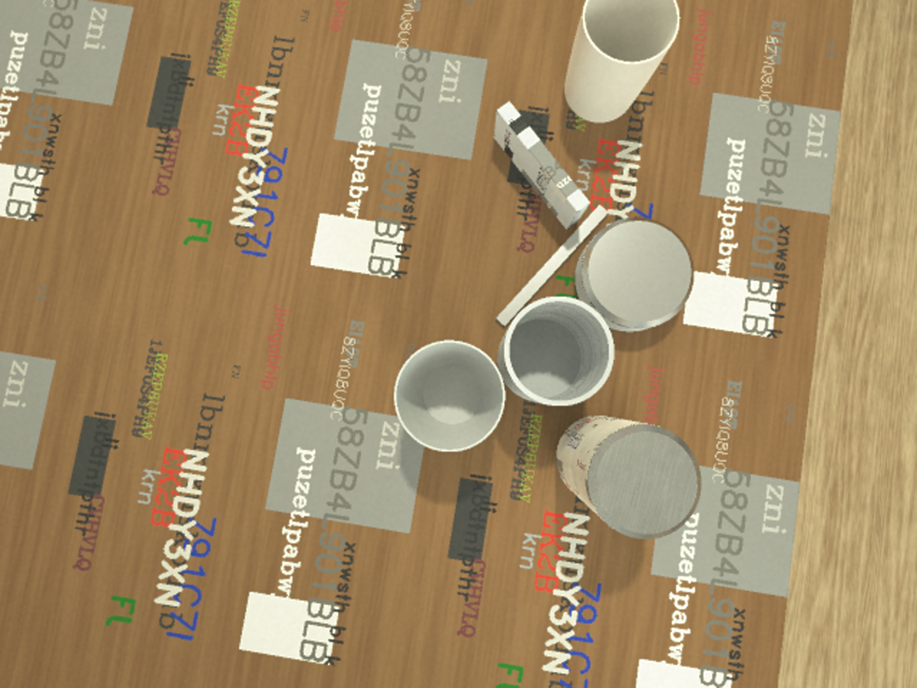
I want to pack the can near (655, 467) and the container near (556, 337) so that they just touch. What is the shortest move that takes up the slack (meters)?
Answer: Around 0.02m
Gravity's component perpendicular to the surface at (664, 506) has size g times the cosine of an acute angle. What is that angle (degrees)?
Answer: Around 0°
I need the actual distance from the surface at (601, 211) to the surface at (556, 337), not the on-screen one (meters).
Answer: Around 0.11m
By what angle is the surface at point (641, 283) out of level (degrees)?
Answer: Around 0°
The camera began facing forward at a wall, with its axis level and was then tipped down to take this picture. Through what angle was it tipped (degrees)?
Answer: Around 85°
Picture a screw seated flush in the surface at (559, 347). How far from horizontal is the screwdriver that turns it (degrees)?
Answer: Around 90°
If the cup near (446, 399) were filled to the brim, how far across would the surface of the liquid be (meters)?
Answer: Around 0.07m
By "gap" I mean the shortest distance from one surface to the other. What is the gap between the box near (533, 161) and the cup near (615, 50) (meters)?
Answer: Around 0.05m
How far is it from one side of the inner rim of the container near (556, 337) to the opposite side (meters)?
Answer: Around 0.06m
